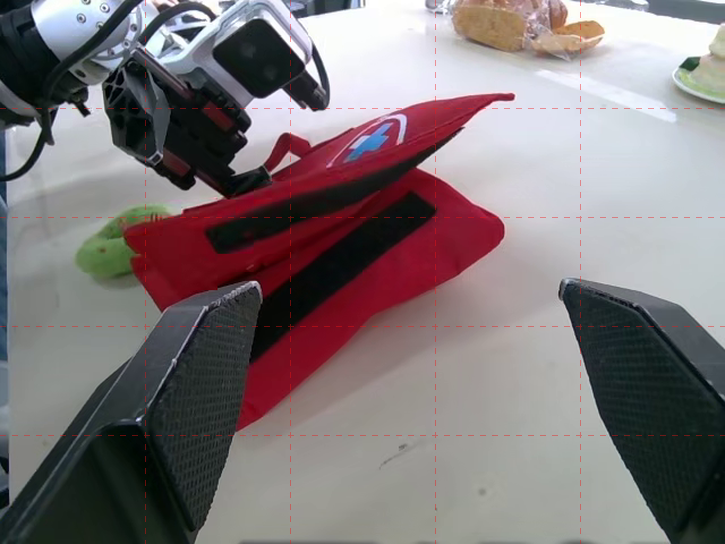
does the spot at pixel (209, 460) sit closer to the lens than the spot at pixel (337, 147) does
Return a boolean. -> True
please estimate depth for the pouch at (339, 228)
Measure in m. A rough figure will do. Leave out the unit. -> 0.26
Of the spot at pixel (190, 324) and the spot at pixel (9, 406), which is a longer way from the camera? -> spot at pixel (9, 406)
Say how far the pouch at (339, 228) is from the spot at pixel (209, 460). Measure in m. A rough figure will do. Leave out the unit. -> 0.19
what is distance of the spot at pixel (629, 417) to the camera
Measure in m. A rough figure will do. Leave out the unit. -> 0.08
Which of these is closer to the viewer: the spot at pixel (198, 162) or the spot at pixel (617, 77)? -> spot at pixel (198, 162)
